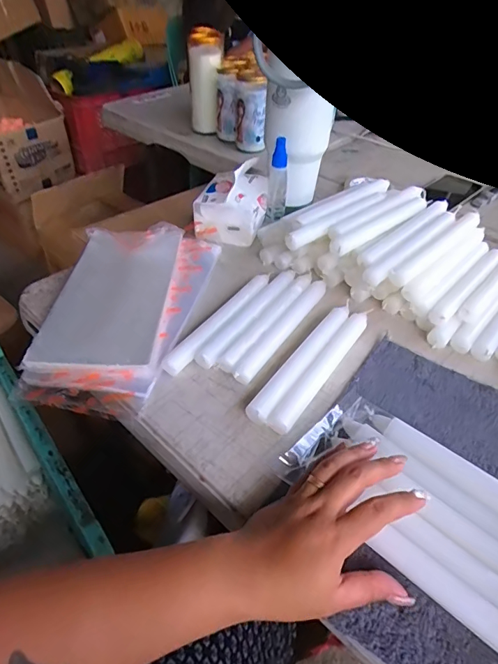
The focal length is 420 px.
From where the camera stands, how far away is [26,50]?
203.4cm

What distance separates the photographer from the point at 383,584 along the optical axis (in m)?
0.293

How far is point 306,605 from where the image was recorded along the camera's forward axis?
281 millimetres

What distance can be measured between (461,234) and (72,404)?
1.716ft

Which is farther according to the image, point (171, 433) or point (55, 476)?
point (55, 476)

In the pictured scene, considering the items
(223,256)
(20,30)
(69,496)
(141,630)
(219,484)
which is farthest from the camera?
(20,30)

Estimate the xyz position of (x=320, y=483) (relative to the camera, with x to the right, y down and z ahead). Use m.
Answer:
(0.052, 0.111, 0.310)

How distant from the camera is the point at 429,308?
1.634ft

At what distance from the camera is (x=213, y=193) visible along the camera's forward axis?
0.632 m

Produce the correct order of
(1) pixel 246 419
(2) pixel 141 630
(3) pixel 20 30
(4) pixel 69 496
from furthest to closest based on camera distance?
(3) pixel 20 30, (4) pixel 69 496, (1) pixel 246 419, (2) pixel 141 630

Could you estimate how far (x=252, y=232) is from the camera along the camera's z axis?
623 millimetres

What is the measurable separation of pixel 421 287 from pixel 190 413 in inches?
12.02

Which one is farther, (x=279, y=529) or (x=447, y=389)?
(x=447, y=389)

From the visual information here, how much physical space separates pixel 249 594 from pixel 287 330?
27.8 cm

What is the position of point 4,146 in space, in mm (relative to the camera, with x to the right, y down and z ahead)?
(-862, -656, 1497)

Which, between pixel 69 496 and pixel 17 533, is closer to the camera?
pixel 69 496

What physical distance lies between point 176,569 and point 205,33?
3.210ft

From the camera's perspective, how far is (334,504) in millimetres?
294

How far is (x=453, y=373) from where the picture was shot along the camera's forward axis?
1.506ft

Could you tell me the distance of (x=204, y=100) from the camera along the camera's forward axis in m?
0.932

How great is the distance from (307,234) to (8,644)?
466 mm

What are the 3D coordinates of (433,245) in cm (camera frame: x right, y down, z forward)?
(23.5, -11.0, 54.0)

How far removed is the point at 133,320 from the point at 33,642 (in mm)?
309
